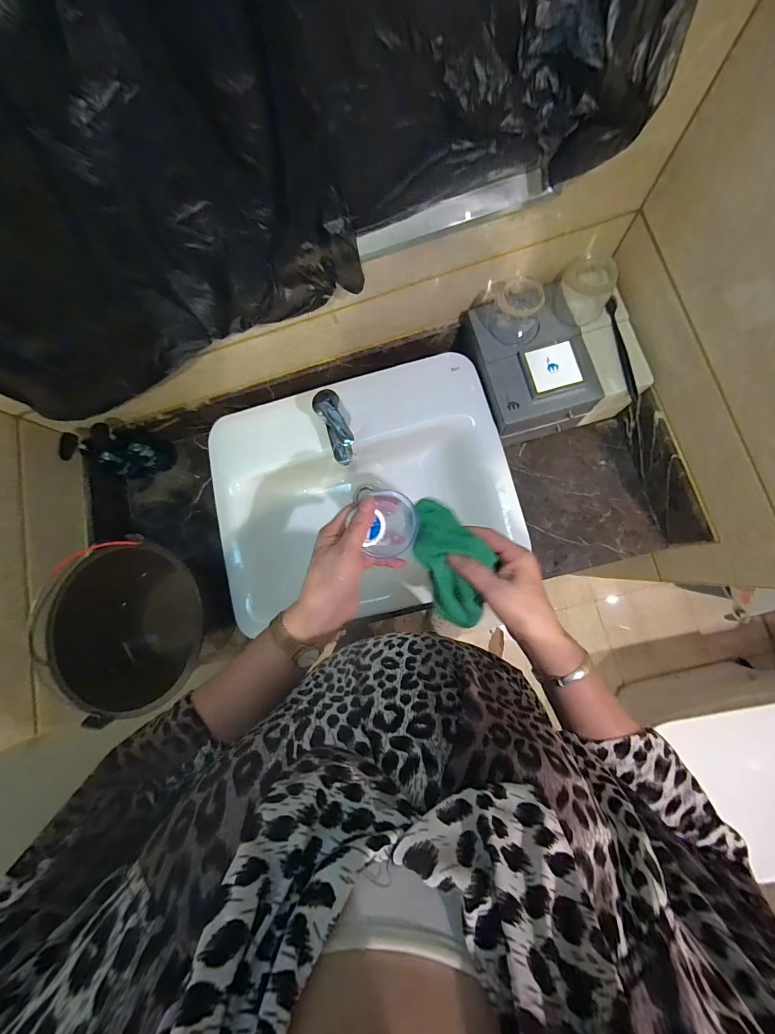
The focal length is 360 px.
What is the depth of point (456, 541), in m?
0.38
